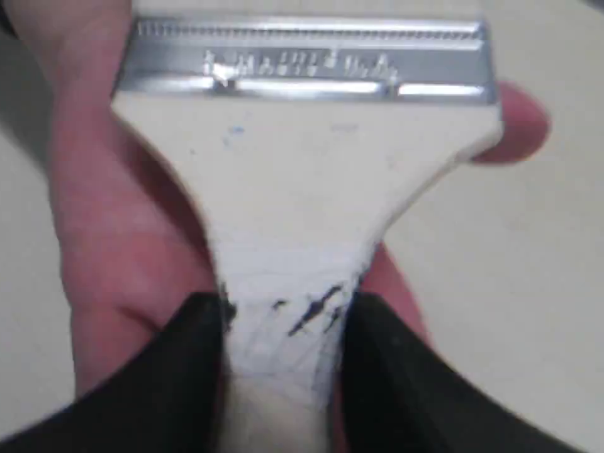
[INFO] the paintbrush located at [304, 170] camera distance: 10 centimeters
